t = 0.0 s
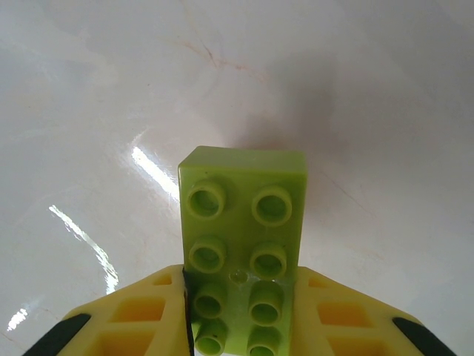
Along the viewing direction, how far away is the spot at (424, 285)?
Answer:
Roughly 13.6 cm.
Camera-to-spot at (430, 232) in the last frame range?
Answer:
About 12.7 cm.
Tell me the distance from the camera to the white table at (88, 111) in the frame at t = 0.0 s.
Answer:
Estimated at 14.1 cm.
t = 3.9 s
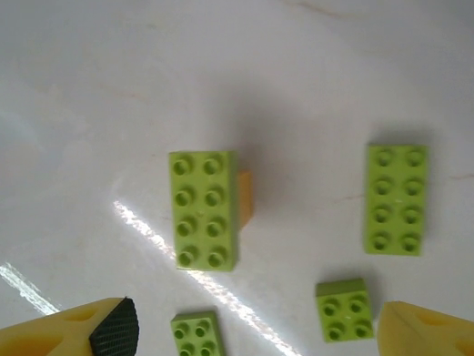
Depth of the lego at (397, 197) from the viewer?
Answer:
19.7 cm from the camera.
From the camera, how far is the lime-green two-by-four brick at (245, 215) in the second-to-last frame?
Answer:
Depth: 7.4 cm.
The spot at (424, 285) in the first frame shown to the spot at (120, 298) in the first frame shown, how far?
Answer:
That's roughly 13.6 cm.
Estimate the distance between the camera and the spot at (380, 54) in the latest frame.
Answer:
20.7 cm, roughly.
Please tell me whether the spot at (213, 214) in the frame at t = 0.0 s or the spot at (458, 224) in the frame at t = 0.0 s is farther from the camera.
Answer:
It would be the spot at (458, 224) in the frame at t = 0.0 s.
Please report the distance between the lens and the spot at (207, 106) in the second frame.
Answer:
23.6 cm.
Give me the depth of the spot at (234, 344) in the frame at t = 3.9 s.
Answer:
Roughly 25.5 cm.
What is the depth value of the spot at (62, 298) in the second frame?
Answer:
The spot at (62, 298) in the second frame sits about 28.6 cm away.
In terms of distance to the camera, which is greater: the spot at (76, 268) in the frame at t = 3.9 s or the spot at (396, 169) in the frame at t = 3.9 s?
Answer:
The spot at (76, 268) in the frame at t = 3.9 s is deeper.
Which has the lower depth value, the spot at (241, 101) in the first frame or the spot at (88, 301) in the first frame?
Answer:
The spot at (241, 101) in the first frame is in front.
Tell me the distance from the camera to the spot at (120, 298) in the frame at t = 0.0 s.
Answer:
Roughly 7.0 cm from the viewpoint.
